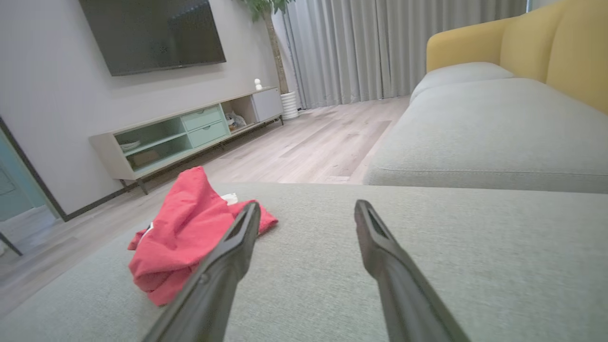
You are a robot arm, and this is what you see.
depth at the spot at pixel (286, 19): 3.46 m
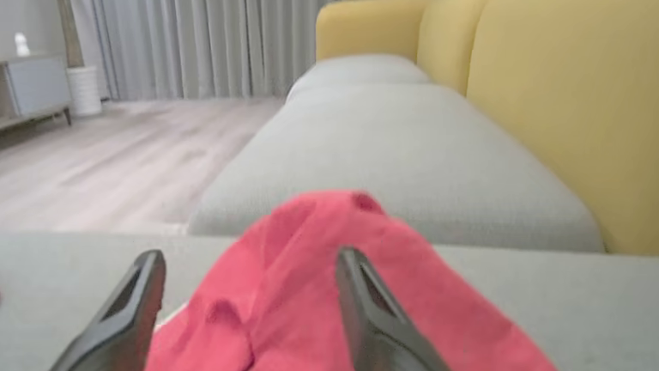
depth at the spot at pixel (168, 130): 2.54 m
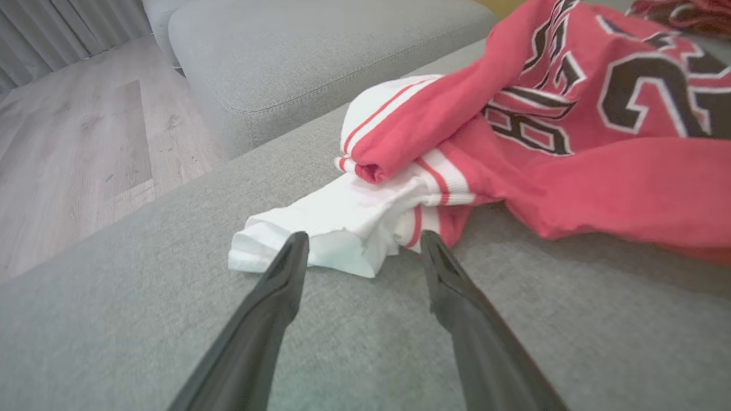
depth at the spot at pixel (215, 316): 0.14 m
